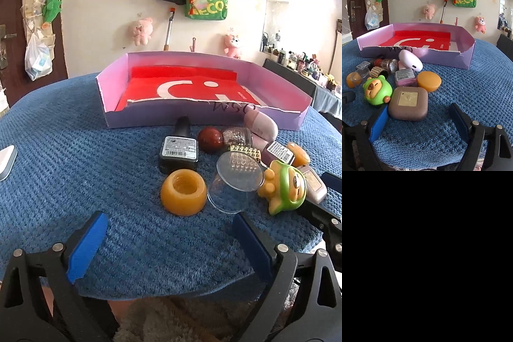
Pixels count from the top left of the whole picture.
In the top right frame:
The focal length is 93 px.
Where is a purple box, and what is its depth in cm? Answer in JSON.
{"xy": [434, 59], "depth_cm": 19.2}
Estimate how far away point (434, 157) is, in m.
0.071
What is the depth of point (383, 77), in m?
0.128
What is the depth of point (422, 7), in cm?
103.5
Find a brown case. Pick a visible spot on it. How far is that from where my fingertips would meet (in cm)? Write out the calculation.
Where the fingertips would meet: pixel (420, 105), depth ≈ 12.9 cm
Brown case: pixel (409, 103), depth ≈ 10.7 cm
Forward = object depth − fingertip depth = 10.7 − 12.9 = -2.2 cm
Right of the fingertips ≈ -1.3 cm
Down from the fingertips ≈ -0.8 cm
Total distance = √(forward² + right² + down²) = √((-2.2)² + (-1.3)² + (-0.8)²) = 2.7 cm
